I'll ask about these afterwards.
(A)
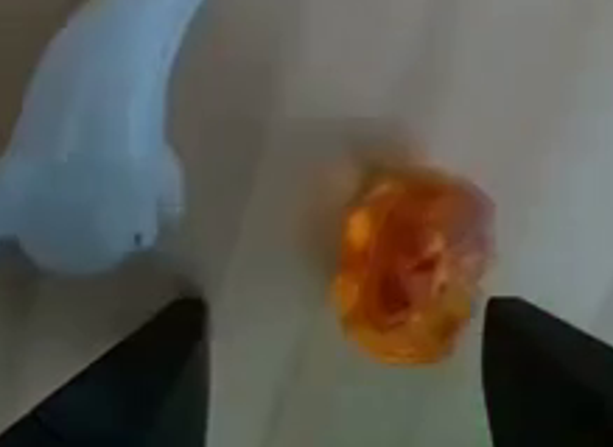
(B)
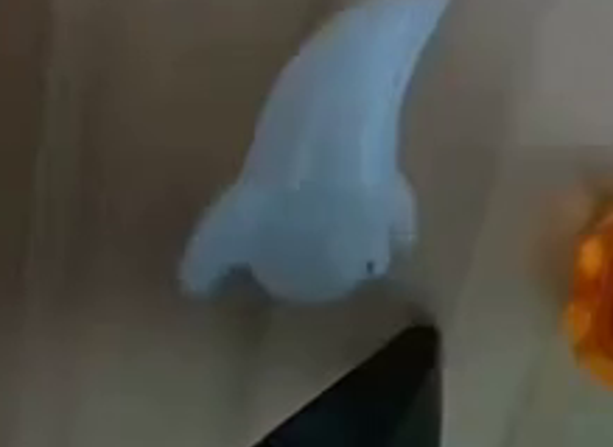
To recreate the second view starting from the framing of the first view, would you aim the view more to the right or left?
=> left
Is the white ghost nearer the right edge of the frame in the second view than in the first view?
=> yes
